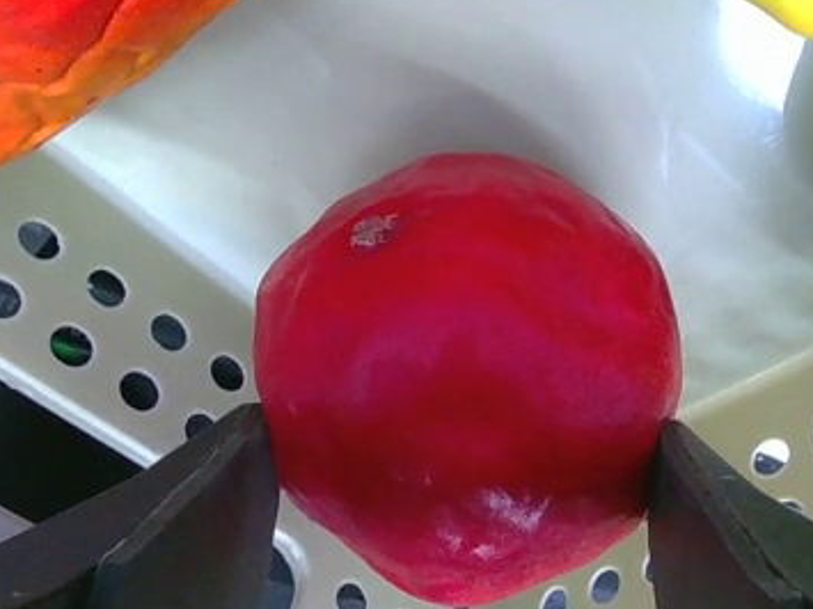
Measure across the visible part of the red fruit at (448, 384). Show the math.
Actual span ≈ 6.4 cm
Edge pixels: (277, 458), (667, 291)
Span in pixels = sqrt((667 - 277)^2 + (458 - 291)^2) = 424 px
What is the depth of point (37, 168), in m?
0.172
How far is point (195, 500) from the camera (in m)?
0.104
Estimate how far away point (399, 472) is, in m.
0.123
